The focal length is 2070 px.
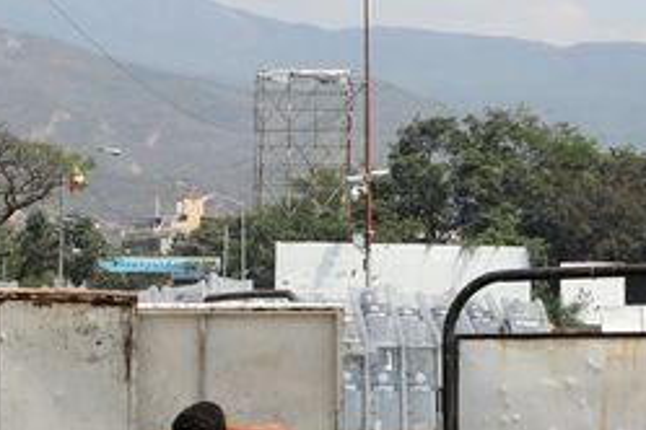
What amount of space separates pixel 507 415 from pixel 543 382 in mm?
219

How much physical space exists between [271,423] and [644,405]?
1.62 m

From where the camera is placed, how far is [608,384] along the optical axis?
894cm

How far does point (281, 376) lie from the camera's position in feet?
30.0

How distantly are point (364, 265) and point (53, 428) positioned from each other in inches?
2353

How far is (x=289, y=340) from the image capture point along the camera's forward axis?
30.1ft

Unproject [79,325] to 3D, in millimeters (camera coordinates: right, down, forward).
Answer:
(-1059, 479, 8964)

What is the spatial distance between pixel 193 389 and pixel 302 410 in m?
0.50

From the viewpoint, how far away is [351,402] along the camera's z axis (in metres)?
32.8

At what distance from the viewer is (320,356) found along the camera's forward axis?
9.18 meters

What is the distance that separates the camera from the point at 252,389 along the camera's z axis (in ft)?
30.0

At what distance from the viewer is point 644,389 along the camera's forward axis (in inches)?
350

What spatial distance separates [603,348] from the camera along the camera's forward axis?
29.4 feet

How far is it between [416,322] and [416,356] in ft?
5.52

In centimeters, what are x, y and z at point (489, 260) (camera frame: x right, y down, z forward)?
(609, 167, 7650)

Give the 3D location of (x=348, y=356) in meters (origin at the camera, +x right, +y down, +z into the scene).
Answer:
(0.41, 2.24, 32.91)

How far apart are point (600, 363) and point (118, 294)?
2089mm

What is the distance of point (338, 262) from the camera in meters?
74.0
